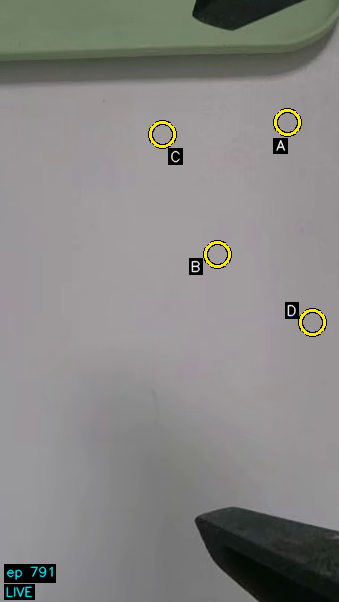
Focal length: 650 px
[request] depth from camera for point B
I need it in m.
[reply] Close to 0.284 meters.
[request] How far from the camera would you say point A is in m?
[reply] 0.285 meters, roughly.
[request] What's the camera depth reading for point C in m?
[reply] Close to 0.289 meters.
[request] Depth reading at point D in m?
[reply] It's roughly 0.279 meters from the lens.
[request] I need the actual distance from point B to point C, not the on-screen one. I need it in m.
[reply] About 0.059 meters apart.
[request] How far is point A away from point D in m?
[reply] Around 0.090 meters, point to point.
